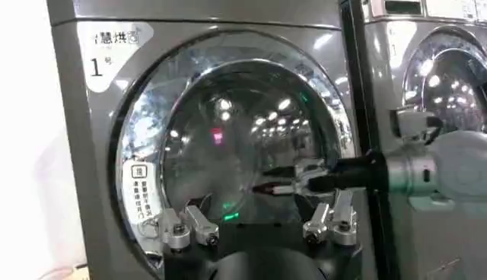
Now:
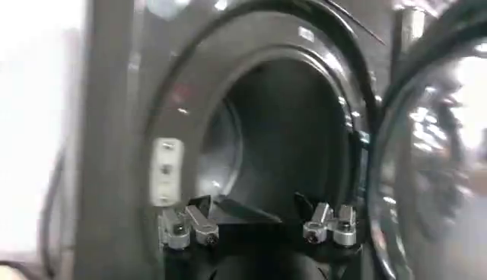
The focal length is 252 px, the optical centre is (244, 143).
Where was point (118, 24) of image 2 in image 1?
[80, 103]
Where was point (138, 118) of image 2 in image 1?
[104, 157]
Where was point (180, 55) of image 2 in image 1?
[121, 109]
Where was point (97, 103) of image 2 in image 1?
[80, 153]
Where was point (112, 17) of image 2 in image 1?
[77, 100]
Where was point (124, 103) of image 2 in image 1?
[93, 149]
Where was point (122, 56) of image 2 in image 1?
[86, 122]
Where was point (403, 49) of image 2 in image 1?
[363, 22]
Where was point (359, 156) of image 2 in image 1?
[327, 137]
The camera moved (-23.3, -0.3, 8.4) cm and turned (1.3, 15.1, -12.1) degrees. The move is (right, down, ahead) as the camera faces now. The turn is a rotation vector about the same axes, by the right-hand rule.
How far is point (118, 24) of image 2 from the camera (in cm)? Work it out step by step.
Same point in image 1: (80, 103)
Lens distortion: small
Corrected for the turn = (80, 103) rotated by (-1.3, -15.1, 12.1) degrees = (-19, 50)
Shift in x = -19 - 118 = -137 px
Pixels from centre = -19 - 244 = -263 px
Depth = (focal length · move right - pixels from centre · move ahead) / shift = (252 · (-23.3) - (-263) · 8.4) / (-137) = (-5871.6 - (-2209.2)) / (-137) = -3662.4 / (-137) = 26.7 cm
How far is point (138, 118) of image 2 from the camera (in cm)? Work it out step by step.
Same point in image 1: (104, 157)
Lens distortion: small
Corrected for the turn = (104, 157) rotated by (-1.3, -15.1, 12.1) degrees = (-1, 122)
Shift in x = -1 - 138 = -139 px
Pixels from centre = -1 - 244 = -245 px
Depth = (focal length · move right - pixels from centre · move ahead) / shift = (252 · (-23.3) - (-245) · 8.4) / (-139) = (-5871.6 - (-2058)) / (-139) = -3813.6 / (-139) = 27.4 cm
